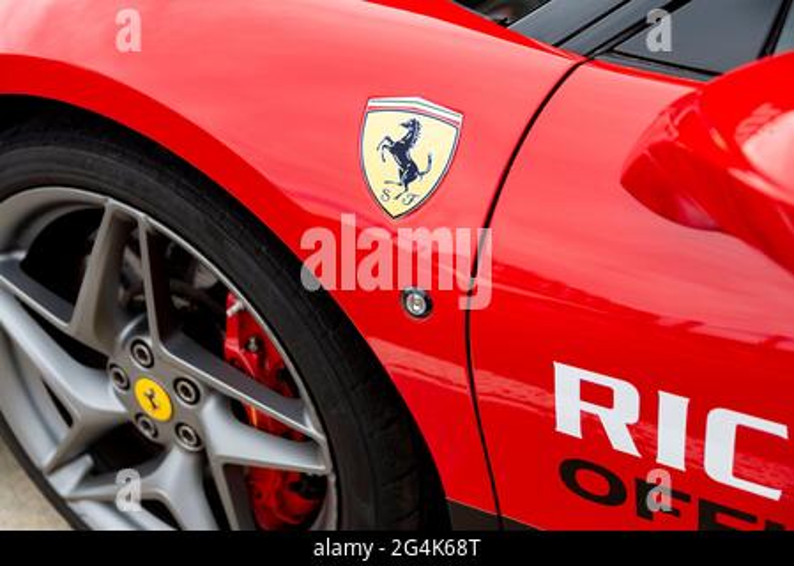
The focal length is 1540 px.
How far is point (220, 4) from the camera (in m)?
1.598
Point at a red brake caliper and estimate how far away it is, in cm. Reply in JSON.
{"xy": [273, 374], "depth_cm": 179.3}
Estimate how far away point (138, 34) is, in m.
1.622
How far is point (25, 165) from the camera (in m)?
1.775
